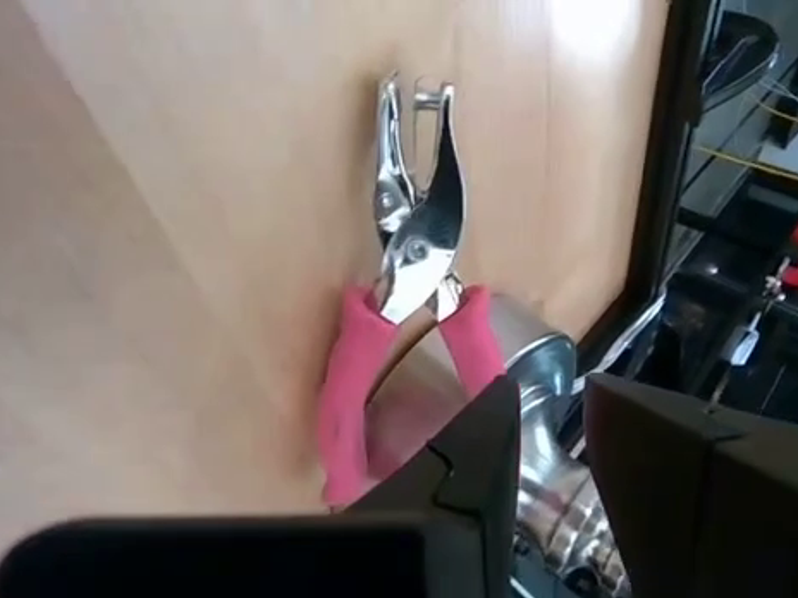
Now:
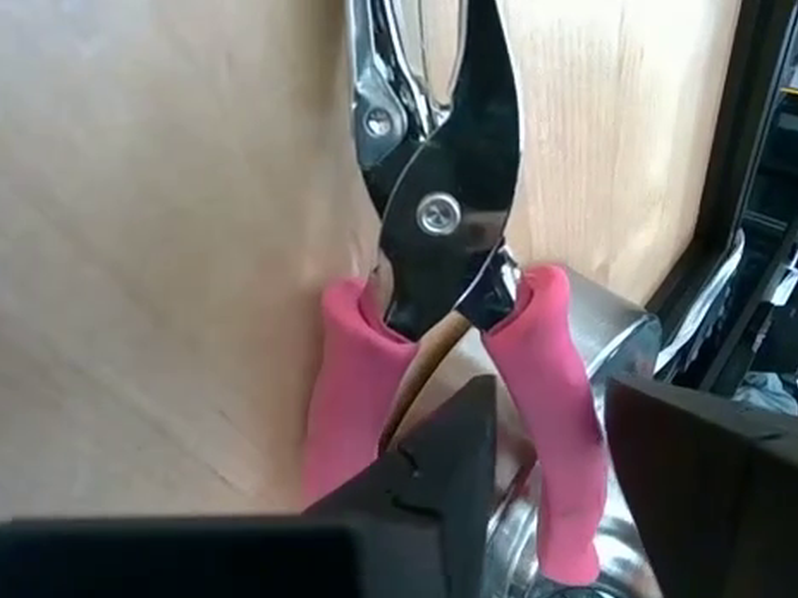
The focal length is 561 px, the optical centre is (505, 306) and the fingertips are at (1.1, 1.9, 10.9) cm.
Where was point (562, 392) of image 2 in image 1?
[485, 368]
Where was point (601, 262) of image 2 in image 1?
[536, 297]
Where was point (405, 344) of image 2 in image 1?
[392, 325]
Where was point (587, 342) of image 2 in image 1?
[507, 338]
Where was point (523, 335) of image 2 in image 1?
[460, 323]
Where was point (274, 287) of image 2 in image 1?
[316, 287]
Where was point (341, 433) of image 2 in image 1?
[346, 380]
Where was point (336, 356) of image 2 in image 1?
[349, 328]
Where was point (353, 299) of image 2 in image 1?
[362, 296]
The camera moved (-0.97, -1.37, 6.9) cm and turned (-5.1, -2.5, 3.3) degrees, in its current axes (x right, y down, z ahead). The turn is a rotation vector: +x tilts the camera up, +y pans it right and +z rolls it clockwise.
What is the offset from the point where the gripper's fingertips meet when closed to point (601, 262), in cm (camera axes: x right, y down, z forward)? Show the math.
In image 1: (536, 297)
Lens distortion: small
With the camera's turn undone = (536, 297) rotated by (5.1, 2.5, -3.3) degrees = (559, 244)
Disparity in x = 559 − 601 = -42 px
Pixels from centre = 559 − 505 = 54 px
Depth = (focal length × move right − pixels from centre × move ahead) / disparity = (561 × (-0.97) − 54 × 6.9) / (-42) = (-544.17 − 372.6) / (-42) = -916.77 / (-42) = 21.8 cm
Right of the camera = (x − centre x) × depth / focal length = (601 − 505) × 21.8 / 561 = 3.7 cm
Down from the camera = (y − centre y) × depth / focal length = (262 − 306) × 21.8 / 561 = -1.7 cm
Offset = (right, down, depth) − fingertips = (3.7, -1.7, 21.8) − (1.1, 1.9, 10.9) = (2.6, -3.6, 10.9) cm
If I closed now, would that point be between the fingertips? no
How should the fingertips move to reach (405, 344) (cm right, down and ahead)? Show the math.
In image 1: (392, 325)
Lens distortion: small
With the camera's turn undone = (392, 325) rotated by (5.1, 2.5, -3.3) degrees = (417, 281)
Disparity in y = 281 − 344 = -63 px
Pixels from centre = 281 − 306 = -25 px
Depth = (focal length × move down − pixels from centre × move ahead) / disparity = (561 × (-1.37) − (-25) × 6.9) / (-63) = (-768.57 − (-172.5)) / (-63) = -596.07 / (-63) = 9.5 cm
Right of the camera = (x − centre x) × depth / focal length = (405 − 505) × 9.5 / 561 = -1.7 cm
Down from the camera = (y − centre y) × depth / focal length = (344 − 306) × 9.5 / 561 = 0.6 cm
Offset = (right, down, depth) − fingertips = (-1.7, 0.6, 9.5) − (1.1, 1.9, 10.9) = (-2.8, -1.3, -1.4) cm
If I closed now, would that point be between the fingertips? maybe
